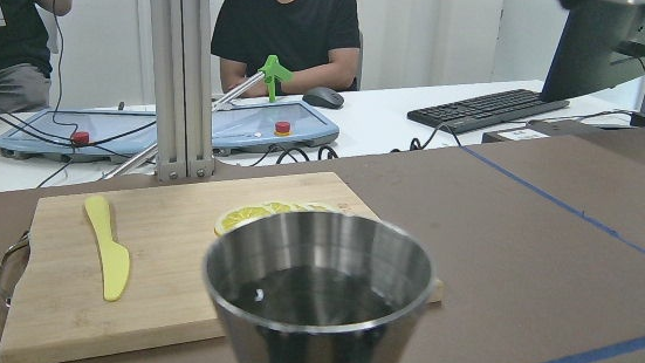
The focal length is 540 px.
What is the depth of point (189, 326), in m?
0.39
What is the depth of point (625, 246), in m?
0.53
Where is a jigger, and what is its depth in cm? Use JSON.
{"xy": [318, 294], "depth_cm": 13.6}
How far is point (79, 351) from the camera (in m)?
0.37
